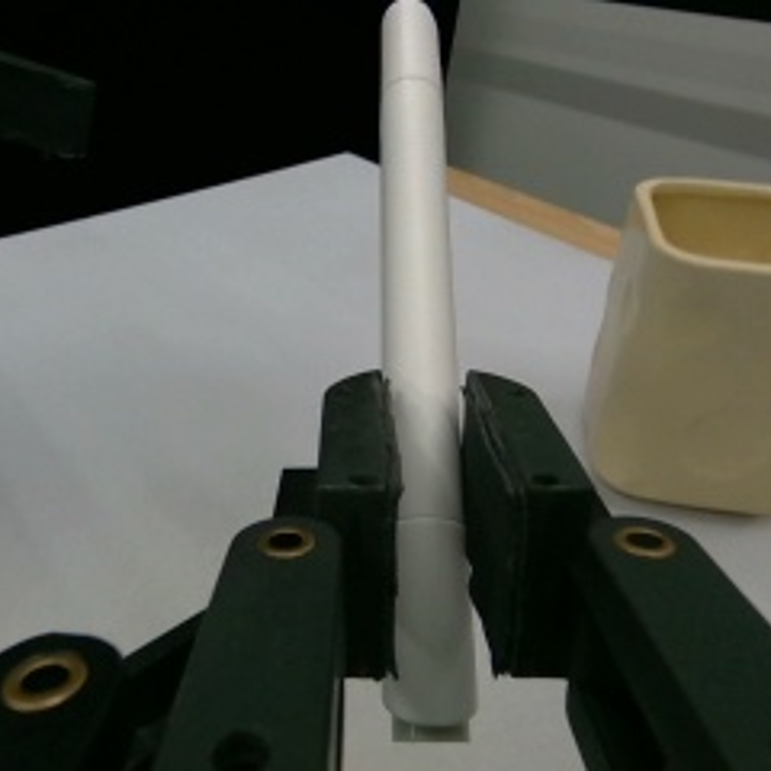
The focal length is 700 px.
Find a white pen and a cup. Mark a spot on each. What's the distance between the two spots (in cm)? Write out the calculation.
White pen: at (428, 695), depth ≈ 7.8 cm
Cup: at (759, 284), depth ≈ 21.4 cm
Gap across the image ≈ 13.2 cm
Depth gap = 21.4 − 7.8 = 13.6 cm
Distance = √(gap across the image² + depth gap²) = √(13.2² + 13.6²) = 19.0 cm
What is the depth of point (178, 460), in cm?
30.2
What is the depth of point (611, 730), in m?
0.06
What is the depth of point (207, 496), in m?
0.28
